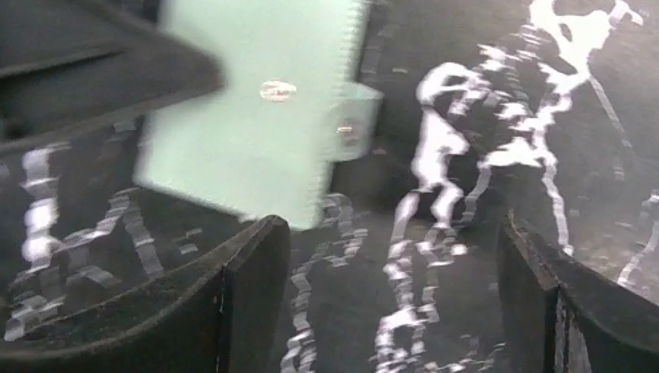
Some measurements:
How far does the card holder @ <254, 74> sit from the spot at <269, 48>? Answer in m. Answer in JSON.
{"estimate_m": 0.012}
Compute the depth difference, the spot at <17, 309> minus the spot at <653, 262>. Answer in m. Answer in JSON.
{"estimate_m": 0.092}
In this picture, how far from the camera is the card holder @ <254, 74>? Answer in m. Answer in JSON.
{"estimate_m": 0.229}
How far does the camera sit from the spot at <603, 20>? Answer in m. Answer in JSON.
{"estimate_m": 0.197}
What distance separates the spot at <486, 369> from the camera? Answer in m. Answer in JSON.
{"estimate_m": 0.237}
